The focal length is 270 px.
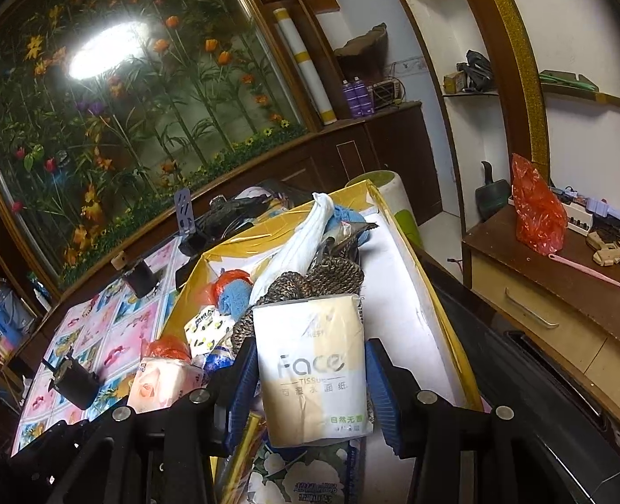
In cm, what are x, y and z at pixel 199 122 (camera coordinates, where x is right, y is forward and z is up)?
(-56.8, 121.6, 68.0)

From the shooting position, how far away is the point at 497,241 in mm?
761

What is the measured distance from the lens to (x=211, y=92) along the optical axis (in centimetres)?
117.2

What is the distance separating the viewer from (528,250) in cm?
66.4

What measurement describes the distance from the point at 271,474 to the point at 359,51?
1.569m

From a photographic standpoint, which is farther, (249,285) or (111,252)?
(111,252)

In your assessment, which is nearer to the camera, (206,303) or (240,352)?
(240,352)

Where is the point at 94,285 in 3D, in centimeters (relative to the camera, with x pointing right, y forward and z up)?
(-119.8, 116.0, -16.1)

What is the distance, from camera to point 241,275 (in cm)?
24.5

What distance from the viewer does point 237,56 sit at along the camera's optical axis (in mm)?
1128

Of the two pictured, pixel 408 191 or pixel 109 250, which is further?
pixel 408 191

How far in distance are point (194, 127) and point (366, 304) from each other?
1383 millimetres

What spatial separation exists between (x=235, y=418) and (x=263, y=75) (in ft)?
5.059

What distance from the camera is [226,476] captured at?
0.100 metres

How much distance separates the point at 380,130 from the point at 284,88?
55.9cm

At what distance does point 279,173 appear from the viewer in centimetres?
135.7

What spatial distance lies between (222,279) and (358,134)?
1280 millimetres

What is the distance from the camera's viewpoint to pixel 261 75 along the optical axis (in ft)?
4.002

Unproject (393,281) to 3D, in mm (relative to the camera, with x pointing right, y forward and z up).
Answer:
(67, 211, -23)

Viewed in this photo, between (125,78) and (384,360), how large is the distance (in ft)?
5.167

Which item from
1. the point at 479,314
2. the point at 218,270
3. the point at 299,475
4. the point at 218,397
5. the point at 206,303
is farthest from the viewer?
the point at 218,270

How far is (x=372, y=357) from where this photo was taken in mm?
98

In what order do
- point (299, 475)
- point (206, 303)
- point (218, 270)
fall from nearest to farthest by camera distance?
point (299, 475), point (206, 303), point (218, 270)
